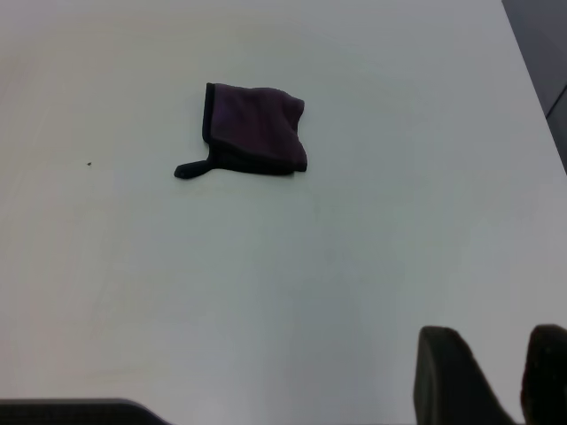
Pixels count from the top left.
how far behind the surface at 256,335, depth-wise, is the surface at 183,160, in meters? 0.10 m
how far behind the surface at 113,132, depth-wise, is the surface at 316,36, in meters? 0.10 m
Could you estimate how far the surface at 499,378 is from the camera, in meters? 0.48 m
How much distance separates the camera from the surface at 60,341, in meters? 0.48 m
